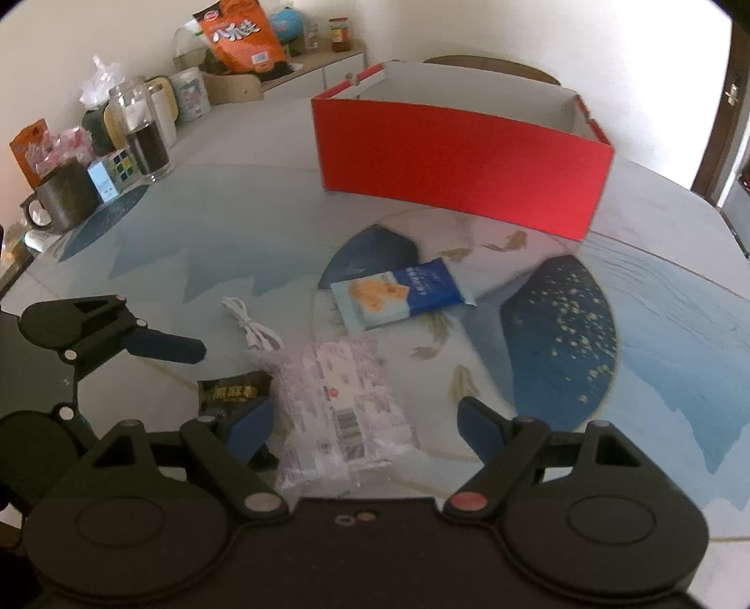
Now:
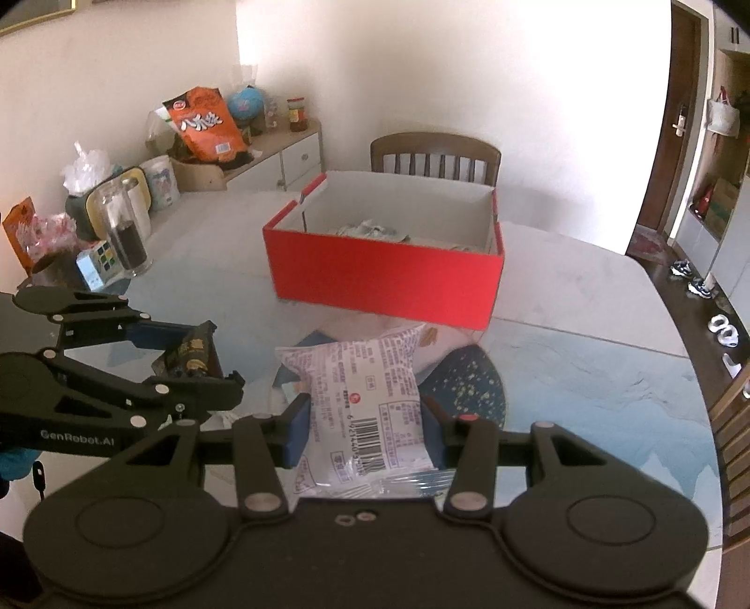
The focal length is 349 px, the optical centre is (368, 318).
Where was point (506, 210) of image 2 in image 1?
hidden
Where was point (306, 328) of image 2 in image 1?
[362, 222]
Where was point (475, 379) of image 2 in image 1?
[578, 295]
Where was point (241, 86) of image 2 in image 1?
[278, 7]
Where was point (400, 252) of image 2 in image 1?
[489, 128]
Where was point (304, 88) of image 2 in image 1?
[347, 9]
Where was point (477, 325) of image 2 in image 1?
[574, 234]
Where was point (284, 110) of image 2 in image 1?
[326, 30]
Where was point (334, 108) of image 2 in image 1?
[380, 29]
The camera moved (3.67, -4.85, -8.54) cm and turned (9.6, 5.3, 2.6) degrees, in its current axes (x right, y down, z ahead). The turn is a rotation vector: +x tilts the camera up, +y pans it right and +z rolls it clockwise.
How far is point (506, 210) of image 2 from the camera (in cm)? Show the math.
In image 1: hidden, so can't triangulate
Estimated depth ≈ 121.5 cm
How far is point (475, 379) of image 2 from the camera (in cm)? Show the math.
In image 1: (578, 295)
Lens distortion: too large to triangulate
Estimated depth ≈ 35.4 cm
